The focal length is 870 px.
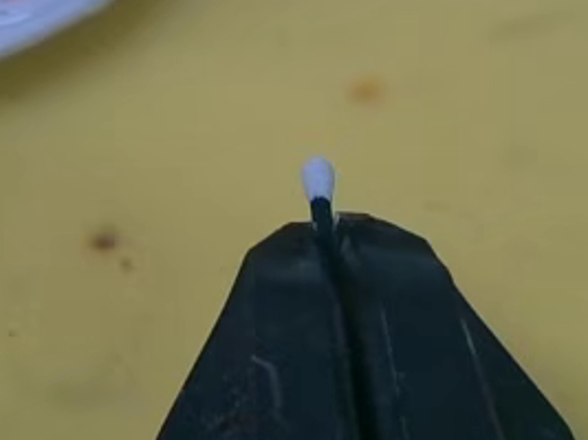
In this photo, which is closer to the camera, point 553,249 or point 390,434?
point 390,434

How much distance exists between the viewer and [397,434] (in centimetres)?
6.6

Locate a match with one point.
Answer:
[320,181]

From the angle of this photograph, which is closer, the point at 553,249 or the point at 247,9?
the point at 553,249

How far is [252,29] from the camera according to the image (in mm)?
162

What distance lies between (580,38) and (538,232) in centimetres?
4.2

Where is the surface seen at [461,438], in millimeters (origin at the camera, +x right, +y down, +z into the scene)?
(12, 16, 66)

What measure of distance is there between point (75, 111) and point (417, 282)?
94mm

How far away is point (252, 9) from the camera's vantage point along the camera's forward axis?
0.165 meters

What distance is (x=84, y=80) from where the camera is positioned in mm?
159

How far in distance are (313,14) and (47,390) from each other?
0.276 feet

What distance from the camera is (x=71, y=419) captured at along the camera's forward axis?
0.120m

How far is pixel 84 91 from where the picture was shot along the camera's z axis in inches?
6.19

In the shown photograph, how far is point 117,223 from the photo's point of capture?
0.453 ft

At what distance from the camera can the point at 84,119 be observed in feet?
0.503

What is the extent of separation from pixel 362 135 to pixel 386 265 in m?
0.063

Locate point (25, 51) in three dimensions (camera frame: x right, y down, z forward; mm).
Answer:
(-53, -33, 165)
